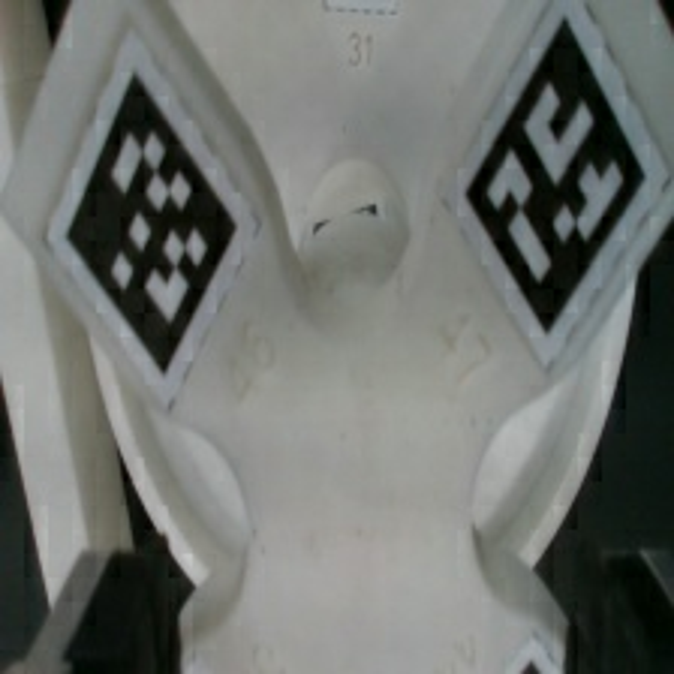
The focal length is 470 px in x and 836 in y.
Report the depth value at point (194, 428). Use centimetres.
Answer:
Roughly 8.0 cm.
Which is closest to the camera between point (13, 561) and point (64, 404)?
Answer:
The nearer one is point (64, 404).
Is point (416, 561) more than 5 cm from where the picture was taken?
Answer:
yes
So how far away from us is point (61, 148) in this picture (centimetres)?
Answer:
About 7.2 cm.
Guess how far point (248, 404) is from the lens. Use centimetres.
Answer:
About 8.0 cm.
